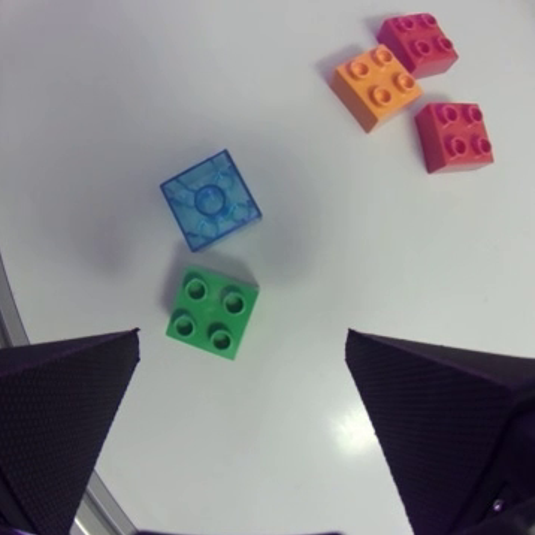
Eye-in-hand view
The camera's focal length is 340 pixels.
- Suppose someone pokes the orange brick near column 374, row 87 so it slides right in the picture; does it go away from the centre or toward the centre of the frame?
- Away from the centre
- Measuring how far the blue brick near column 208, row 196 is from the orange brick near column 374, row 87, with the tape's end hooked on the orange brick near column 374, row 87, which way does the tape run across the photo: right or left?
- Left
